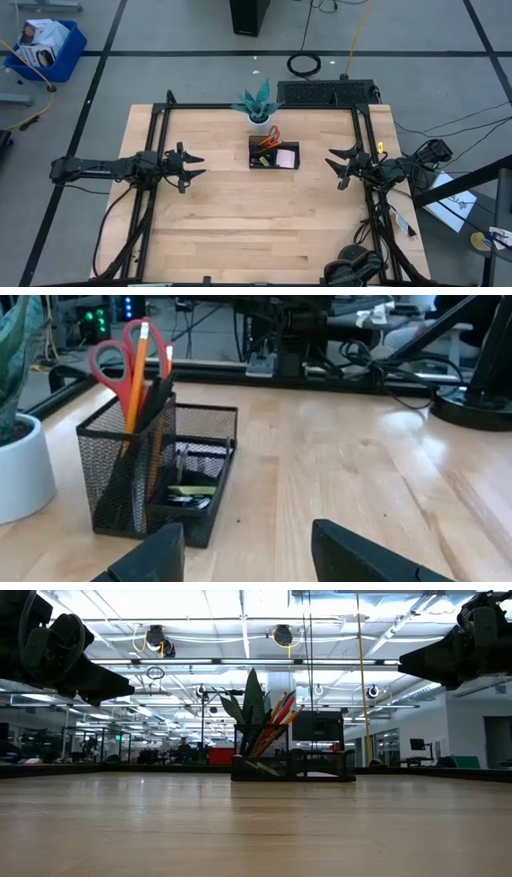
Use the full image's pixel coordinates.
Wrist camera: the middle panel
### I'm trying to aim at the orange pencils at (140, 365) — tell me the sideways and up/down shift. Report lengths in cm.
Left 7.2 cm and up 2.7 cm.

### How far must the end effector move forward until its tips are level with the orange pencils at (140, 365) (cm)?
24.2 cm.

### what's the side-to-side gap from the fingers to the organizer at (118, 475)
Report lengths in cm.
Left 8.5 cm.

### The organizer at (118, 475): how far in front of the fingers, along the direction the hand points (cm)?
18.7 cm.

